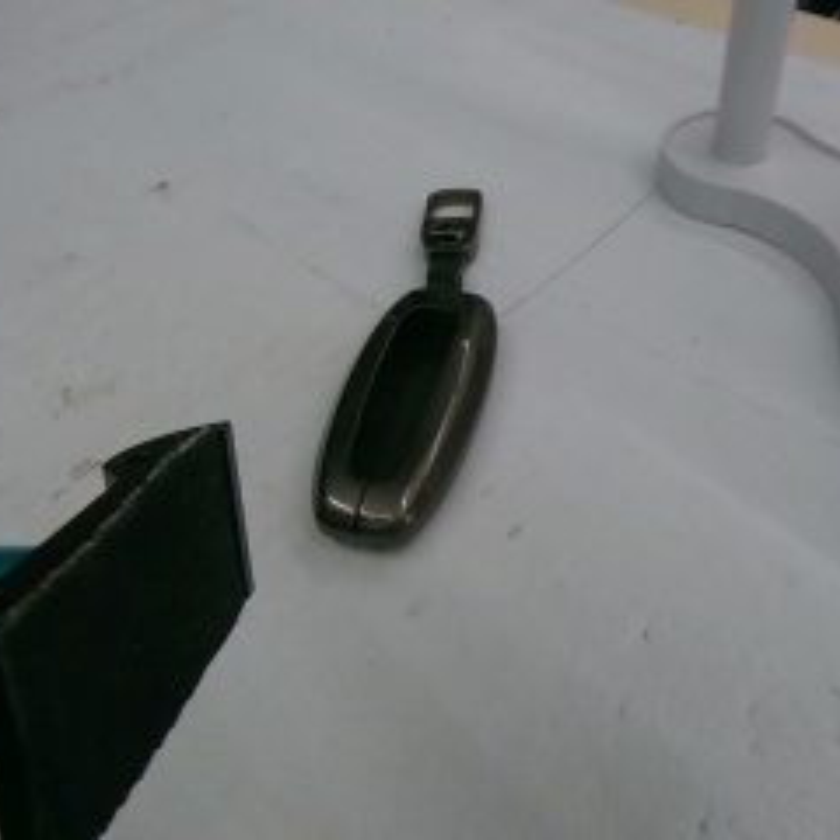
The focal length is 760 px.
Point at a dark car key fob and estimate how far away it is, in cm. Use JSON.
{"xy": [411, 404], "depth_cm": 21.0}
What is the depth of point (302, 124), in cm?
33.7
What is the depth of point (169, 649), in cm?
7.6
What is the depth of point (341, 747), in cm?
16.7
